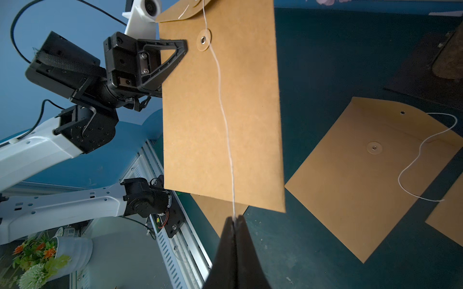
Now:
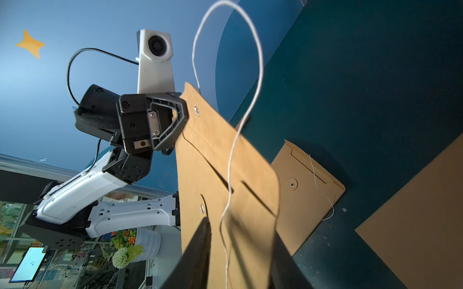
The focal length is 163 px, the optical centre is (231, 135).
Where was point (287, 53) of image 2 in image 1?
hidden
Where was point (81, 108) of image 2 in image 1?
moved
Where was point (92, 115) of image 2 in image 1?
moved
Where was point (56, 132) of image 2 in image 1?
out of view
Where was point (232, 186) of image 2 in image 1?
moved
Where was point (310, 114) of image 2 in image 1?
hidden
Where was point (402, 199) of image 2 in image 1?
[310, 162]
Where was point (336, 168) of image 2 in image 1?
hidden
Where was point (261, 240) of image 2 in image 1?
moved
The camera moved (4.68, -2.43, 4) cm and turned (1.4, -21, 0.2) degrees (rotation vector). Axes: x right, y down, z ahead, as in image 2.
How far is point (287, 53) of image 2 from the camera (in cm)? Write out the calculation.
Match in image 1: hidden, so can't triangulate
Depth ≈ 58.8 cm
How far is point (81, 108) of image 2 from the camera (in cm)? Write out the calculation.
Match in image 1: it moved, so can't triangulate
Depth ≈ 21.8 cm
